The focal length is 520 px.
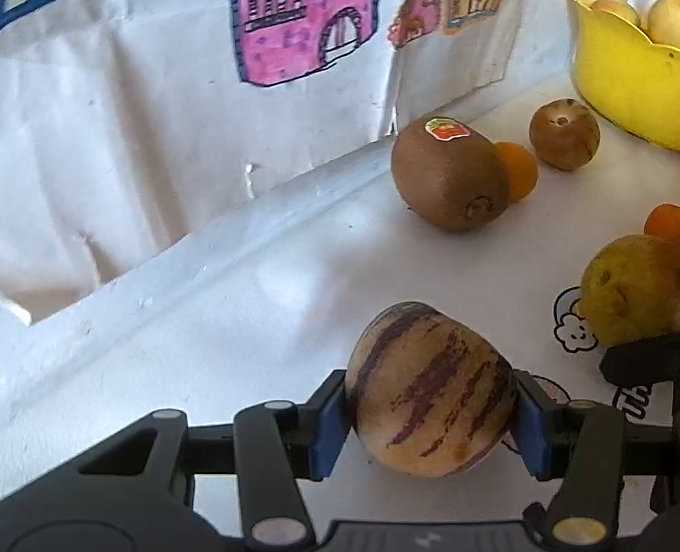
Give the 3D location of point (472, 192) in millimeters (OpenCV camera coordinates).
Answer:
(60, -38, 224)

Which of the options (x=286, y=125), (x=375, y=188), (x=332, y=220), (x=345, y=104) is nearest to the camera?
(x=286, y=125)

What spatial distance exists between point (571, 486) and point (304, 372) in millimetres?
121

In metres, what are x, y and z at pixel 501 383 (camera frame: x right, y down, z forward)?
(0.041, 0.028, 0.127)

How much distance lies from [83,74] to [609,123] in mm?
412

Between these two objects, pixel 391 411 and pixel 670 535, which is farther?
pixel 391 411

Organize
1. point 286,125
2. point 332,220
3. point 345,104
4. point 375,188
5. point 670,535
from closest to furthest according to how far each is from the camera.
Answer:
point 670,535 < point 286,125 < point 345,104 < point 332,220 < point 375,188

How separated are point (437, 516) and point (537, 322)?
0.334 feet

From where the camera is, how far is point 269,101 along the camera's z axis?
0.176 metres

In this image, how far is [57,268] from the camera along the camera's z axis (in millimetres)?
120

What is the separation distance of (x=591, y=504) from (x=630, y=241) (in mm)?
151

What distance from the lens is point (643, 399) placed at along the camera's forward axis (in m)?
0.177

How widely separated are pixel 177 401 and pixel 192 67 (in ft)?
0.349

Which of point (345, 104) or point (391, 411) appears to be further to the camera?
point (345, 104)

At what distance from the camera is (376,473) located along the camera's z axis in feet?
0.497

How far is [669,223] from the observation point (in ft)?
0.792

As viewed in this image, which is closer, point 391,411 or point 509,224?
point 391,411

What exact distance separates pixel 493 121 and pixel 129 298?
0.286 meters

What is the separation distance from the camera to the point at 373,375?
131 millimetres

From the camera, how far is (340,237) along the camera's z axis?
234mm

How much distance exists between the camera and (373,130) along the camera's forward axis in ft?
0.760

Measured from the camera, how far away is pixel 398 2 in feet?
0.652

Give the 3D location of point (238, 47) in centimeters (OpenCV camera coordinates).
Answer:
(-3.6, -7.4, 15.6)
